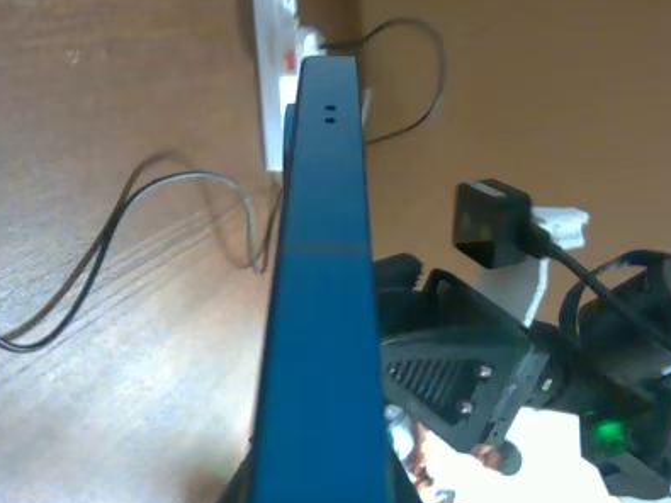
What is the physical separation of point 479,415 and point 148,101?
32.4 cm

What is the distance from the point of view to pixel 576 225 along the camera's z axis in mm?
303

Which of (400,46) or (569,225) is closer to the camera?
(569,225)

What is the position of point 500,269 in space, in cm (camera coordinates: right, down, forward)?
(9.3, 1.0, 31.3)

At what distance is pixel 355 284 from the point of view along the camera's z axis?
87mm

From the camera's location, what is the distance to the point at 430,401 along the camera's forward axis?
26.5cm

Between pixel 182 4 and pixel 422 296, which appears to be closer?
pixel 422 296

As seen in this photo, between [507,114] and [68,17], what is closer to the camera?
[68,17]

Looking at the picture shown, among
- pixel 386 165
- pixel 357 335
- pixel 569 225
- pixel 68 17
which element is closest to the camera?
pixel 357 335

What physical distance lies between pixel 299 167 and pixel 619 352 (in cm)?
27.0

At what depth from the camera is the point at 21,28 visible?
0.307 m

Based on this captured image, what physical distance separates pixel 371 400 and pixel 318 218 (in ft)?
0.120

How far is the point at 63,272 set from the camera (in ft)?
1.155

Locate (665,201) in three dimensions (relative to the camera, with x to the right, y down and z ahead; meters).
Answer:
(0.517, -0.078, 0.859)

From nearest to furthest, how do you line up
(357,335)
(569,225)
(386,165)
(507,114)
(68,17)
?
1. (357,335)
2. (569,225)
3. (68,17)
4. (507,114)
5. (386,165)

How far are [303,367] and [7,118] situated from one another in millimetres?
303

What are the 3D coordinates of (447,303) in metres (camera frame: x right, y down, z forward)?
(0.067, 0.031, 0.328)

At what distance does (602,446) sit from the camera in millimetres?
341

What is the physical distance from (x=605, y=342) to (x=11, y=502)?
36.2cm

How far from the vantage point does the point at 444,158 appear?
0.955 m

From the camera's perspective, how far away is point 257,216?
61.1 cm

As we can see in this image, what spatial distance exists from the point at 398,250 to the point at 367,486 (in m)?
0.994

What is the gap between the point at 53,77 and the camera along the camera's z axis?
0.331 meters
